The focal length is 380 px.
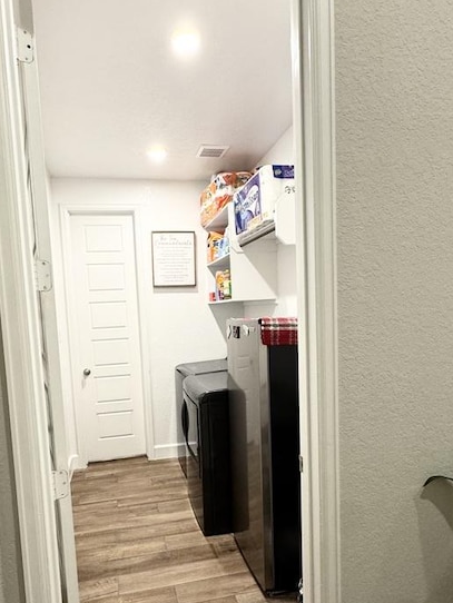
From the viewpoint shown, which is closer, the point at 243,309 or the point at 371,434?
the point at 371,434

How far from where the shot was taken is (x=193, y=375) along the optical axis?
280 cm

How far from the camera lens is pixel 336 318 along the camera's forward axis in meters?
1.10

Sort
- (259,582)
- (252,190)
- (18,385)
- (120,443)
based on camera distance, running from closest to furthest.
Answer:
(18,385)
(259,582)
(252,190)
(120,443)

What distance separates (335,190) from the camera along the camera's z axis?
111 cm

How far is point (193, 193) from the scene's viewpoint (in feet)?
11.6

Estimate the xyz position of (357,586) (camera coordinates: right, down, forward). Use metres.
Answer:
(0.40, 0.88, 1.12)

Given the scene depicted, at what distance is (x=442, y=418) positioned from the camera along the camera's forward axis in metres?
1.21

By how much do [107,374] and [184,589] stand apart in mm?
2012

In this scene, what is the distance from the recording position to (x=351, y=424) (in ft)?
3.67

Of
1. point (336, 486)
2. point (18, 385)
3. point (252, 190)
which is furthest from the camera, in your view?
point (252, 190)

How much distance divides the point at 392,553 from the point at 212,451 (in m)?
1.25

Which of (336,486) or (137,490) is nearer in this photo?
(336,486)

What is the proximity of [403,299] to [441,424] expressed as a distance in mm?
409

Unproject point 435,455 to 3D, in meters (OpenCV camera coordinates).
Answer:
(0.64, 0.49, 1.20)

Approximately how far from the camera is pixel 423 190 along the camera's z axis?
120 centimetres

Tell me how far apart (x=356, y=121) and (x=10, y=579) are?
1.50 m

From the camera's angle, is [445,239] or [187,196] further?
[187,196]

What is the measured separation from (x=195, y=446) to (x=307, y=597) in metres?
1.36

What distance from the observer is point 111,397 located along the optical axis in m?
3.36

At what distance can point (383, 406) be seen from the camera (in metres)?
1.15

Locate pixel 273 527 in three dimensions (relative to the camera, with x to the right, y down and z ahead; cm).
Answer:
(20, 102, 163)

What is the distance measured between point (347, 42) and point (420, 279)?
0.66m
